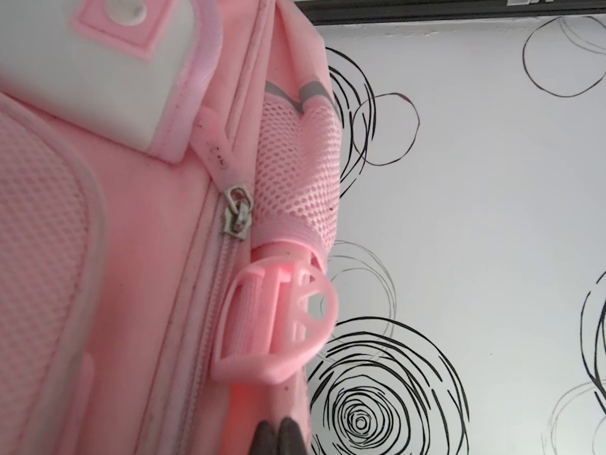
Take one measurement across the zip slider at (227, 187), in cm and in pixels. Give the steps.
Physical size ~ 4.6 cm
Edges: (199, 111), (246, 236)
Size in the image = sqrt((246 - 199)**2 + (236 - 111)**2) = 134 px
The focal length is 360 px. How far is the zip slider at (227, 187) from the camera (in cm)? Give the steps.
Depth = focal length * physical size / size in the image = 360 * 4.6 / 134 = 12.4 cm
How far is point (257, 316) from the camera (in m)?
0.105
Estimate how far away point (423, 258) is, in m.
0.591
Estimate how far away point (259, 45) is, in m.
0.160
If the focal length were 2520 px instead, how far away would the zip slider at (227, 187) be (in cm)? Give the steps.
Depth = focal length * physical size / size in the image = 2520 * 4.6 / 134 = 86.5 cm
